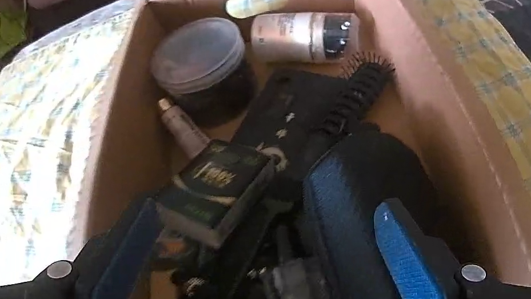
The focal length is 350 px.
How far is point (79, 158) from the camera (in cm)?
33.2
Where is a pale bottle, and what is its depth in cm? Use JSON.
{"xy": [303, 37], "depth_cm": 30.3}
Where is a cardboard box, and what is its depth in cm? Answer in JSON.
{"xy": [423, 68], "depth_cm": 20.9}
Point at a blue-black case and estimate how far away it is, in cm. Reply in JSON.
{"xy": [360, 229], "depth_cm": 15.3}
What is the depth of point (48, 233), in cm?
28.2
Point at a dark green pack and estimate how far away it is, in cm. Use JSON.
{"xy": [223, 183], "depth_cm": 21.7}
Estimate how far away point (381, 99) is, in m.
0.281
